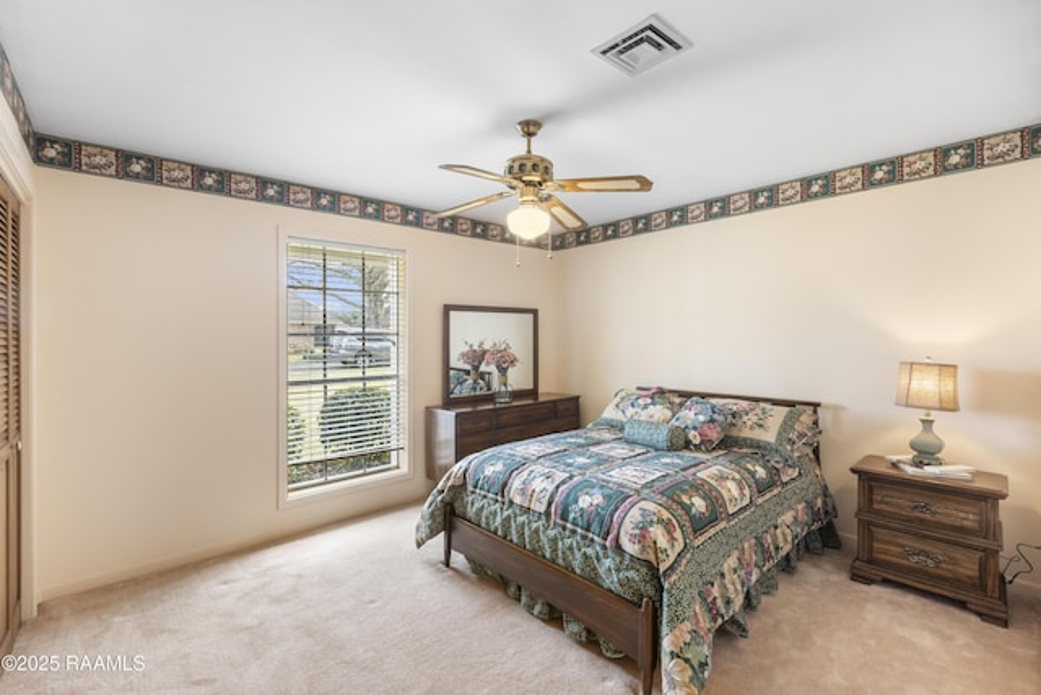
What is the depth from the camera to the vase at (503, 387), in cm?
454.5
